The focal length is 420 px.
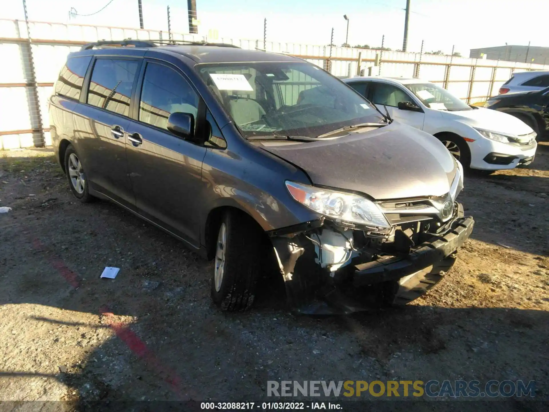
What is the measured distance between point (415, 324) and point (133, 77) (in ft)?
10.6

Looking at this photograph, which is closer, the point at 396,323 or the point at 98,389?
the point at 98,389

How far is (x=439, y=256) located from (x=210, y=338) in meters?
1.64

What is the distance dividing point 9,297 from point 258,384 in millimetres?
2252

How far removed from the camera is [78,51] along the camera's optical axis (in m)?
5.15

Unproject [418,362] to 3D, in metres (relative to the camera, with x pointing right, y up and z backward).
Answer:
(0.91, -0.99, -2.65)

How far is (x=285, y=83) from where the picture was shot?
150 inches

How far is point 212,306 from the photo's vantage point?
10.7 feet

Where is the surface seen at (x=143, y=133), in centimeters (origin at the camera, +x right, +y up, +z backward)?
(-115, 64, -369)

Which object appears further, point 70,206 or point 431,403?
point 70,206

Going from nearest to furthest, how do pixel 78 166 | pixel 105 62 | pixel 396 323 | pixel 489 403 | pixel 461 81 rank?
1. pixel 489 403
2. pixel 396 323
3. pixel 105 62
4. pixel 78 166
5. pixel 461 81

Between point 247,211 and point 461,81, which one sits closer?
point 247,211

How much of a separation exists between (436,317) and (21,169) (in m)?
7.03

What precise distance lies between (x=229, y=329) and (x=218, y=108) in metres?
1.61

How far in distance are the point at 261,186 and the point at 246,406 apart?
4.26ft

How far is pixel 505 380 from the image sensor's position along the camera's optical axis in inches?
99.0

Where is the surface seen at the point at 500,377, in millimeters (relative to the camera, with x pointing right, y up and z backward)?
(1372, -1037, -2539)

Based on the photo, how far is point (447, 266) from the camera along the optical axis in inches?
127

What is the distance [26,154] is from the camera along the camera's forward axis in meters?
8.44

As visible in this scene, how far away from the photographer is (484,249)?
4.29m

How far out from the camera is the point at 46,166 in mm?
7480

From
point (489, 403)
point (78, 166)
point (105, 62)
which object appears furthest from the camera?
point (78, 166)

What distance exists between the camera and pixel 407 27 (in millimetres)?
26703
